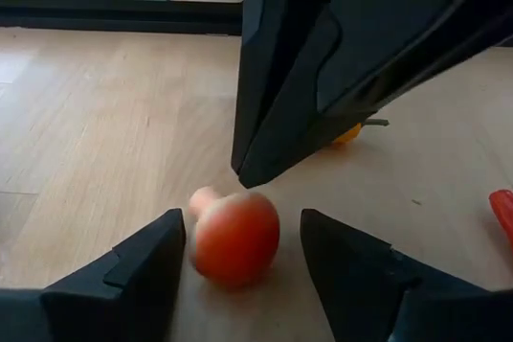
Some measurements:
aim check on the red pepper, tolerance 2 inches Nope
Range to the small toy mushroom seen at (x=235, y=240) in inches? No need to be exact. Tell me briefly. The depth is 3 inches.
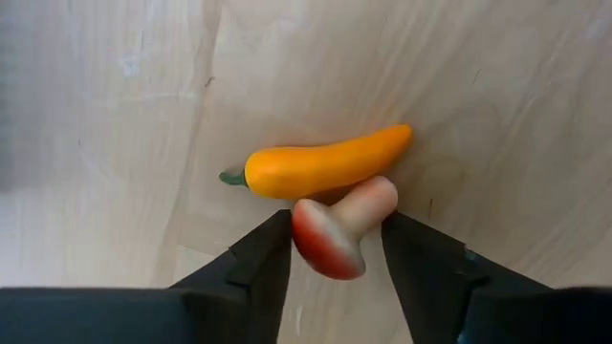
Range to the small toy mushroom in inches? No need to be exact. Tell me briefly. The depth is 3 inches.
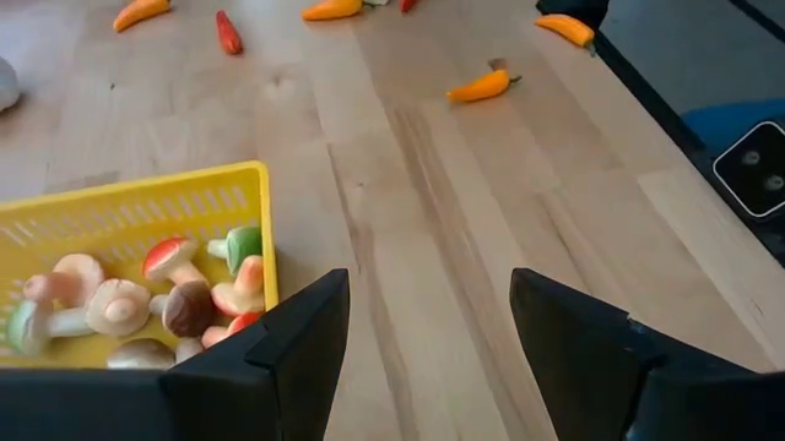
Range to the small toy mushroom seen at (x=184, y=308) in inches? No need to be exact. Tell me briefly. The depth is 7 inches.
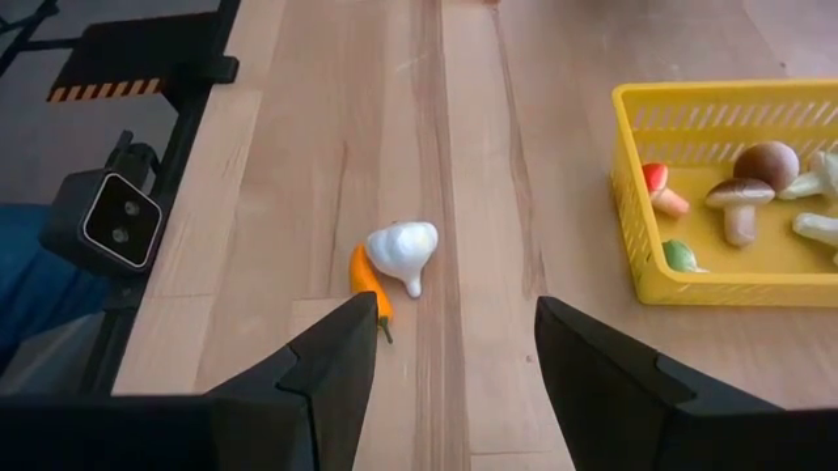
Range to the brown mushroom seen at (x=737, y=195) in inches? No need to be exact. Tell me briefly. The depth is 9 inches.
